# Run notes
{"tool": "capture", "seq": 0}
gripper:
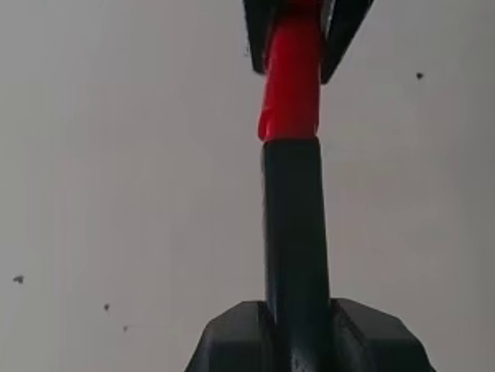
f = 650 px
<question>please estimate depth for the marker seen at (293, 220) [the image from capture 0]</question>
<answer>about 3.8 inches</answer>
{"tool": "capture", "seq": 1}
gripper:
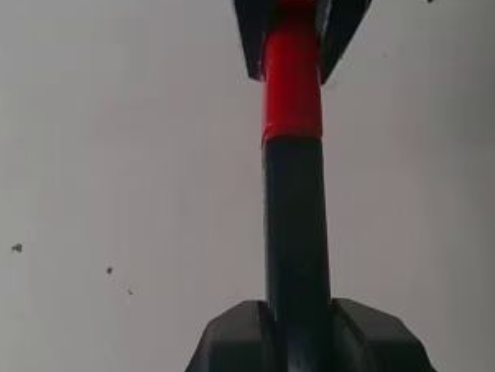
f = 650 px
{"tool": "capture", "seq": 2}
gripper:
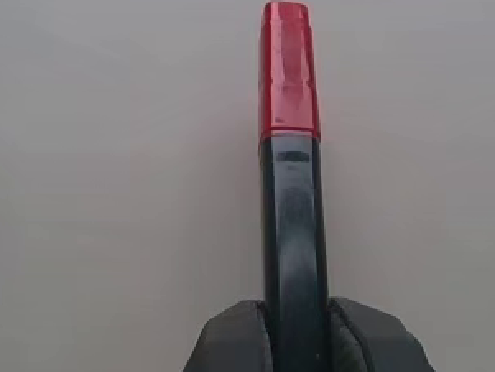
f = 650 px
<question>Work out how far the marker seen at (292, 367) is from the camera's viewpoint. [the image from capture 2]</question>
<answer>about 3.3 inches</answer>
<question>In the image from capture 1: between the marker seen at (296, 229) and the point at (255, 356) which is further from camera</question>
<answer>the marker seen at (296, 229)</answer>
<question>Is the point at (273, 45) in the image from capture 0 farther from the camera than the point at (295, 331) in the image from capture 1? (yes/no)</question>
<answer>yes</answer>
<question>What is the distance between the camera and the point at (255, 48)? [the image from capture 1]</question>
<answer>about 4.6 inches</answer>
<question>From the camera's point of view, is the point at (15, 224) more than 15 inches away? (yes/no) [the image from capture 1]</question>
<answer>no</answer>
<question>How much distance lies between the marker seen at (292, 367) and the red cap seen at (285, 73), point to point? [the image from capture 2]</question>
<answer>about 2.0 inches</answer>
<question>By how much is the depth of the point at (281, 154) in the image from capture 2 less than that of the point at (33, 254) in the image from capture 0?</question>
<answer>2.4 inches</answer>
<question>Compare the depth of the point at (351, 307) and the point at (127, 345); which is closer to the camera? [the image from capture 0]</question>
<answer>the point at (351, 307)</answer>
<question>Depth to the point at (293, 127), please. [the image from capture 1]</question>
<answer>about 4.1 inches</answer>
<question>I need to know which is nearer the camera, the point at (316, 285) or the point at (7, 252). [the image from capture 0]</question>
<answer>the point at (316, 285)</answer>
